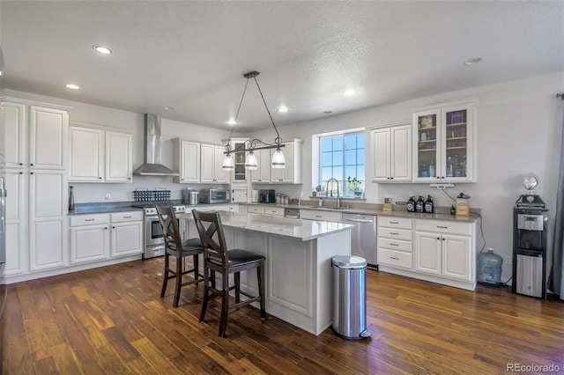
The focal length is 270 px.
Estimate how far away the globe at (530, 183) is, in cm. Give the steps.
Edges: (530, 173), (530, 193)
Real size ≈ 25.0 cm
Size in pixels = 193 - 173 = 20 px
Distance = focal length · real size / size in pixels = 270 · 25.0 / 20 = 337.5 cm
